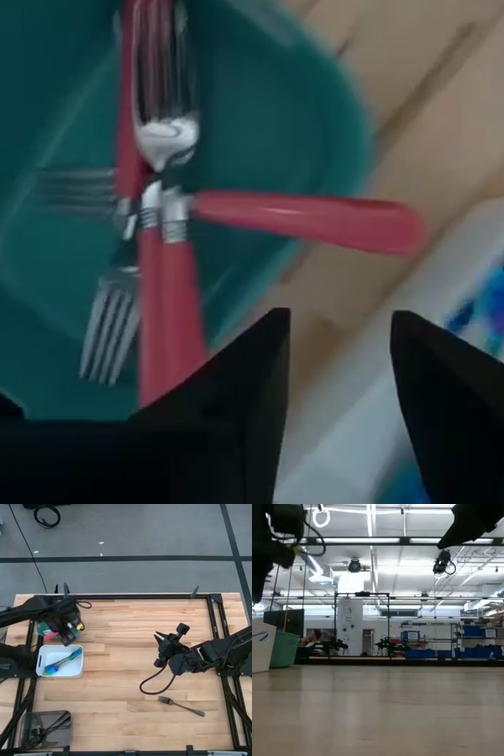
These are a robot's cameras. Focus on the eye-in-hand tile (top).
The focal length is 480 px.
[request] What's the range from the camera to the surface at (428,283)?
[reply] 23.3 centimetres.
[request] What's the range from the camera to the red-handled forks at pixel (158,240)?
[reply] 21.7 centimetres.
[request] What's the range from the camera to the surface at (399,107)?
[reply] 21.6 centimetres.
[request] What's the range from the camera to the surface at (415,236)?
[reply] 15.9 centimetres.
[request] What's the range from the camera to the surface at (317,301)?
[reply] 24.6 centimetres.
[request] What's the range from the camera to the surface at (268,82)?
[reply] 21.9 centimetres.
